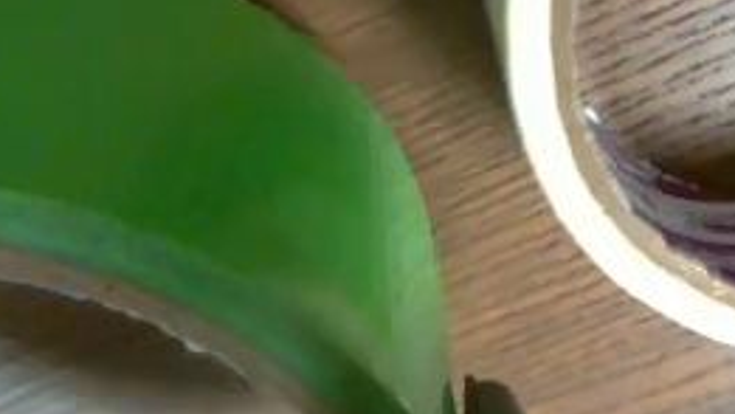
<question>Where along the depth axis is the roll located at column 43, row 150, counting from the camera? A rough figure will do.</question>
<answer>around 7 centimetres</answer>
<question>What's the range from the camera to the point at column 542, row 66? A rough figure will do.</question>
<answer>around 9 centimetres</answer>
<question>Work out how far the point at column 437, row 18 is from the roll located at column 43, row 150. A rough figure will do.</question>
<answer>around 5 centimetres</answer>
<question>From the camera, how far is the point at column 52, row 167? A rough figure will do.</question>
<answer>around 7 centimetres</answer>
<question>which one is more distant the point at column 542, row 176 or the point at column 457, row 105</question>
<answer>the point at column 457, row 105</answer>
<question>How far from the camera would you say the point at column 530, row 401 is? A rough figure will do.</question>
<answer>around 15 centimetres</answer>
<question>Can you measure the point at column 457, row 105 to the point at column 18, row 195? A rough figure will do.</question>
<answer>around 6 centimetres</answer>
